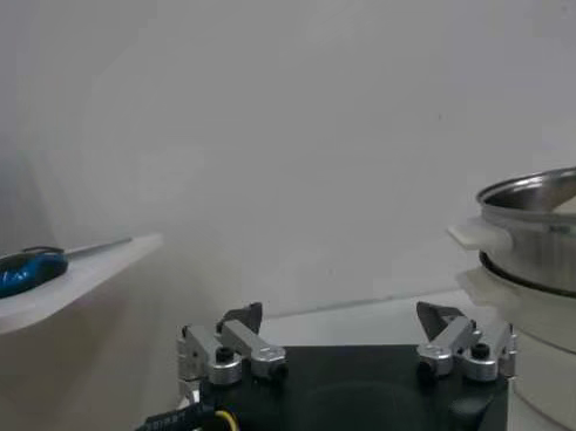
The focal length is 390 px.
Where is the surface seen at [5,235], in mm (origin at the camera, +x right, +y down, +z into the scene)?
(-549, 40, 795)

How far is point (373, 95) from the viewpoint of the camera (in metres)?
0.669

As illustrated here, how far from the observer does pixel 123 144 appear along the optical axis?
740 millimetres

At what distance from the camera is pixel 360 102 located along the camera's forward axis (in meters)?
0.674

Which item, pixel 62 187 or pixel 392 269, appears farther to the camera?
pixel 62 187

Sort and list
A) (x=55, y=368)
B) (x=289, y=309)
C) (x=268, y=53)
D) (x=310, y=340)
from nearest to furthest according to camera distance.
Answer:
1. (x=310, y=340)
2. (x=268, y=53)
3. (x=289, y=309)
4. (x=55, y=368)

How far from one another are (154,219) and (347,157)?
384mm

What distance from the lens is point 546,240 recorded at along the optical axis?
1.003 feet

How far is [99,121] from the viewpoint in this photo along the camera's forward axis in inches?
29.10

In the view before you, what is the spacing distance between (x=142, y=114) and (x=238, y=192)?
225 millimetres

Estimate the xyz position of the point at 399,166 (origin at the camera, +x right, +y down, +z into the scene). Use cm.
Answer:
(20.2, -8.8, 68.2)

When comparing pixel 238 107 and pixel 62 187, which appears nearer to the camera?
pixel 238 107

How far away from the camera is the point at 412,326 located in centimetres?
60.1

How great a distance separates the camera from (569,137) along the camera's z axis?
0.636 meters

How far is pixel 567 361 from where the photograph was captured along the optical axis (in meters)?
0.317

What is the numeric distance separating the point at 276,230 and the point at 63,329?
19.23 inches

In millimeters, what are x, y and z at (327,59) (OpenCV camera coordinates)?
(71, -273, 670)

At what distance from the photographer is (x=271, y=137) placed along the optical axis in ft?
2.307

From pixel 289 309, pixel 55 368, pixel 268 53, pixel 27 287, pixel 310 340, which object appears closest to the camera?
pixel 27 287

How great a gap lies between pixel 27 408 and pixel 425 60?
3.498 ft

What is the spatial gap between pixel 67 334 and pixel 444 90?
87.2cm

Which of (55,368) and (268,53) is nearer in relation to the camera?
(268,53)

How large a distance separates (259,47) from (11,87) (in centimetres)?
46.8
